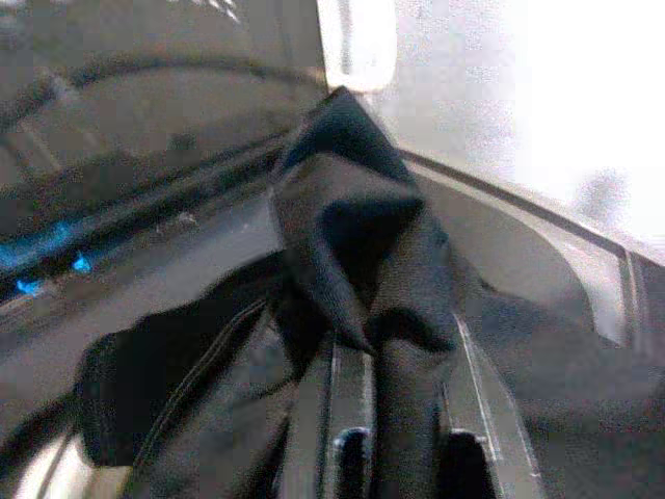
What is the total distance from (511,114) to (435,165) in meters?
0.323

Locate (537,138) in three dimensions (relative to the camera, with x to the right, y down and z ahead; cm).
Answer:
(28.4, -15.1, 58.3)

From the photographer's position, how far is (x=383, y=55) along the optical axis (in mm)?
656

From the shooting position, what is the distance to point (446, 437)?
6.6 centimetres

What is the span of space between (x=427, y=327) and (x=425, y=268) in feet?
0.042

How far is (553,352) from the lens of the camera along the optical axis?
0.113 metres

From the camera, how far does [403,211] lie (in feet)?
0.314

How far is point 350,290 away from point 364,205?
1.9cm

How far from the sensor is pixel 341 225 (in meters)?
0.089

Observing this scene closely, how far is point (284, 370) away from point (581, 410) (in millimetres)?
80

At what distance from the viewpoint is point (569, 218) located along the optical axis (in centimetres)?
28.9

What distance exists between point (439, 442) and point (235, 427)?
0.038 metres

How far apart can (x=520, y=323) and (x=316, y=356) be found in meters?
0.061

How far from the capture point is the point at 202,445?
80mm

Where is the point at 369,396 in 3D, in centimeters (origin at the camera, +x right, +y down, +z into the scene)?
(0.6, 2.6, 7.2)

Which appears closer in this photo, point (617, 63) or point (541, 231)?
point (541, 231)

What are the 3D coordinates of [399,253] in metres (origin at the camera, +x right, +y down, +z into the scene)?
(0.013, 0.001, 0.086)

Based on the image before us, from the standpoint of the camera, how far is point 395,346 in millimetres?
77

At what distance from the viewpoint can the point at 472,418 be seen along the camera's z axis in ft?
0.220

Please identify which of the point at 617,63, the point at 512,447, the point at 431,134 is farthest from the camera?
the point at 431,134

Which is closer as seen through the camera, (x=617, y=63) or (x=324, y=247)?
(x=324, y=247)

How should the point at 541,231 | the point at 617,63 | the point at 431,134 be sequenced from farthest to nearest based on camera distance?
the point at 431,134, the point at 617,63, the point at 541,231

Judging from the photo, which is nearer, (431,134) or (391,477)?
(391,477)
